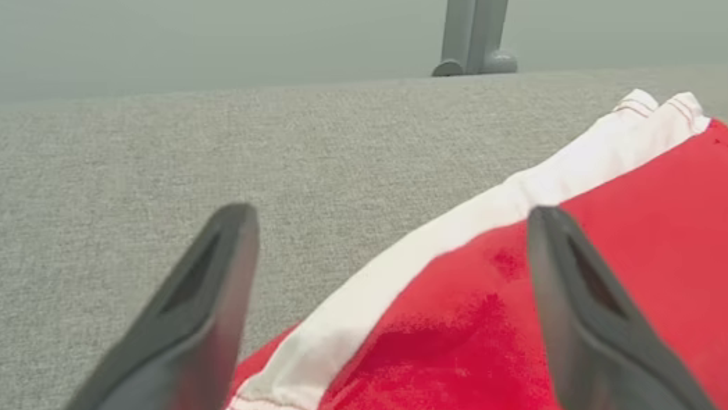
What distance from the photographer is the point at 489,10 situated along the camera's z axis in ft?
2.333

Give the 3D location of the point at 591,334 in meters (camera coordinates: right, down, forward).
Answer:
(0.029, 0.016, 0.085)

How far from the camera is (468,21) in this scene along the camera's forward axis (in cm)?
71.6

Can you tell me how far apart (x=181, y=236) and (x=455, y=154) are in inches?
5.15

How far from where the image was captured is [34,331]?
223mm

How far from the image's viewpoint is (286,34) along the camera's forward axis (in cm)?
67.7

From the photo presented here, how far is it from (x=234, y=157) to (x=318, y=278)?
3.46 inches

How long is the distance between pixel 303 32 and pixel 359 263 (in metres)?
0.471

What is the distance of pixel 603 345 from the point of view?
0.083 metres

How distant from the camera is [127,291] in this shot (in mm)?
239

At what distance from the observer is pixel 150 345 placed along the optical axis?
0.082 meters

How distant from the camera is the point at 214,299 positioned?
90 mm

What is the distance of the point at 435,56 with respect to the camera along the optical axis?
2.422 feet

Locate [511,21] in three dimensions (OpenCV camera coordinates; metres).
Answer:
(0.160, -0.196, 0.720)

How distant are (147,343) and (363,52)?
2.149 ft

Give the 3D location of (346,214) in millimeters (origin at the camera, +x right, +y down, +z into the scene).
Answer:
(-6, 4, 279)
